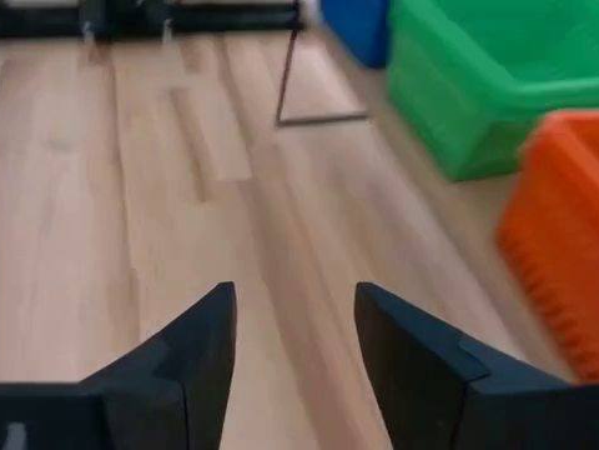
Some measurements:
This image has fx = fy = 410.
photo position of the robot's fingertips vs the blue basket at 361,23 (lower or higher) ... lower
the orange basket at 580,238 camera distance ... 161 millimeters
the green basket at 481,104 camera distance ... 198 millimeters
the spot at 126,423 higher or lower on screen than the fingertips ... lower
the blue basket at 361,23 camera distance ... 294 millimeters
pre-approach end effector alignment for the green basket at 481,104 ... right by 95 millimeters, then up by 42 millimeters
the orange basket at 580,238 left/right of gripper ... right
